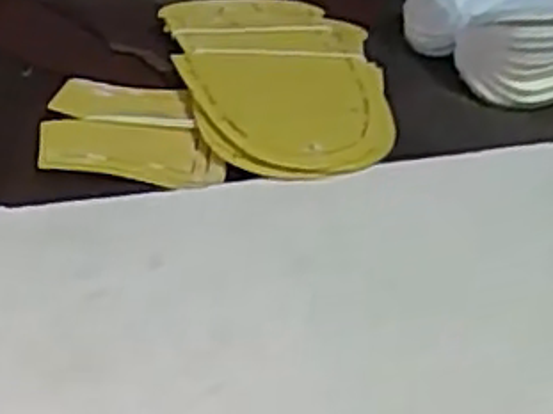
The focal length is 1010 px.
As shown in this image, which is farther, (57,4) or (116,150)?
(57,4)

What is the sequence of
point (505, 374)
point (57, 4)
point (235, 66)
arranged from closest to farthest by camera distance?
1. point (505, 374)
2. point (235, 66)
3. point (57, 4)

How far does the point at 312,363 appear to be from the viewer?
0.346 meters

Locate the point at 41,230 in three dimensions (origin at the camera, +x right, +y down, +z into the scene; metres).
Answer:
(-0.094, 0.009, 0.398)

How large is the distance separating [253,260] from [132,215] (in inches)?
2.40

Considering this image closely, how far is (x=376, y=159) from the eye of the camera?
463 millimetres

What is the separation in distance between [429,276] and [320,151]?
8.7 centimetres

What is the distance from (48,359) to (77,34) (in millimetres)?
265

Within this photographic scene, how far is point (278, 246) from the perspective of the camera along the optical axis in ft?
1.290

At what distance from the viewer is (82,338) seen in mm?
343

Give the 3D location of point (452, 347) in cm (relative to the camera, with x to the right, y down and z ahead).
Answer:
(6.2, 5.0, 36.2)

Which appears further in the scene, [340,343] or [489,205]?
[489,205]

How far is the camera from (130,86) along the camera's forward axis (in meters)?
0.502

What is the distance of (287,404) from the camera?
326mm

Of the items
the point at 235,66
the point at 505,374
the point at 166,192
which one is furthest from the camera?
the point at 235,66

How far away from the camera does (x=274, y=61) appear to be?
0.528 metres

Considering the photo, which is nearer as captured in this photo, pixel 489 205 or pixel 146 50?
pixel 489 205

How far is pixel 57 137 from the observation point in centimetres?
44.9

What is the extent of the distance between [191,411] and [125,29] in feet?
0.983

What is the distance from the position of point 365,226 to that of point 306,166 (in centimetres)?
4.4

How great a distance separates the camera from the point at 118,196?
0.425m

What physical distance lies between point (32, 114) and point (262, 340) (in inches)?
7.32

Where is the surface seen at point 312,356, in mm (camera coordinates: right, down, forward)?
(12, 52, 349)
